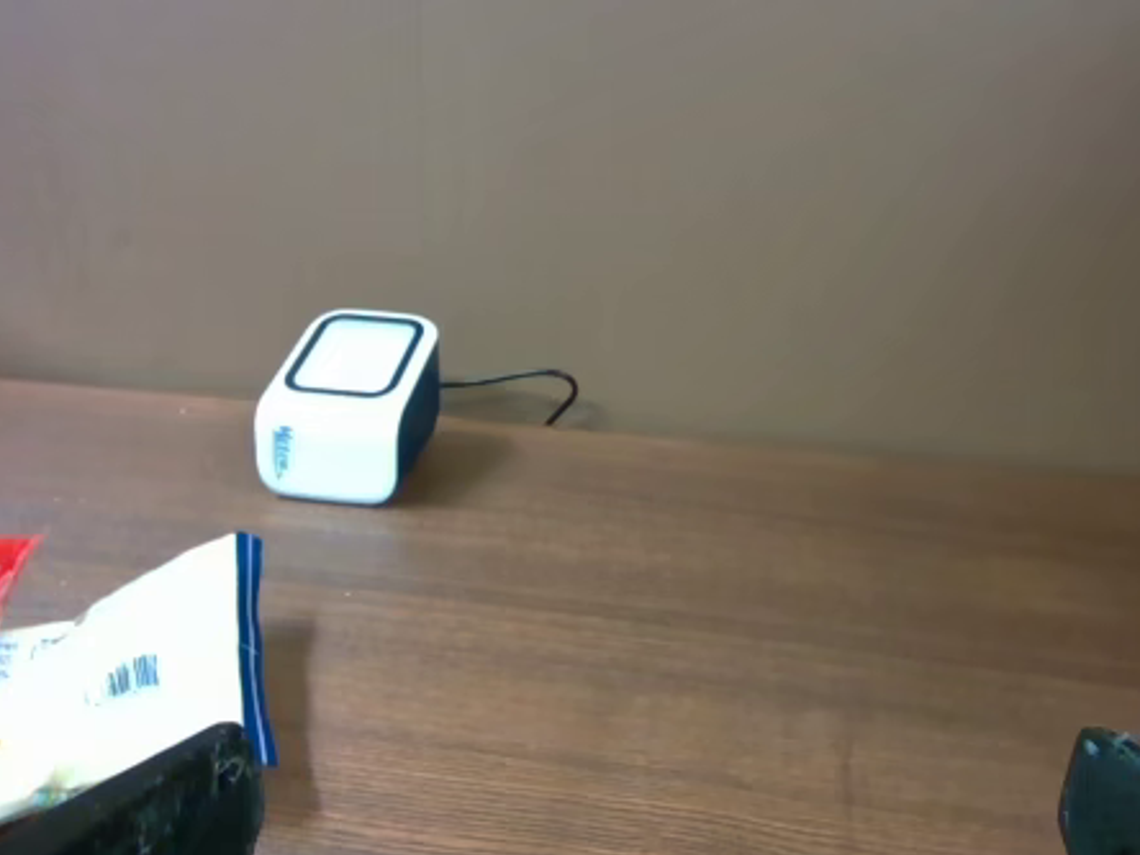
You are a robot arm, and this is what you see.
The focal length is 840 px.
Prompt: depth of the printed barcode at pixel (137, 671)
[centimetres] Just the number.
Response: 30.4

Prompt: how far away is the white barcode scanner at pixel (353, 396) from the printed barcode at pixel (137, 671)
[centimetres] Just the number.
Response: 23.0

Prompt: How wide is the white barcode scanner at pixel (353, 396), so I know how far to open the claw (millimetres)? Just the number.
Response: 107

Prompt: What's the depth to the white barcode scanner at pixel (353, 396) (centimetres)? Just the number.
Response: 50.3

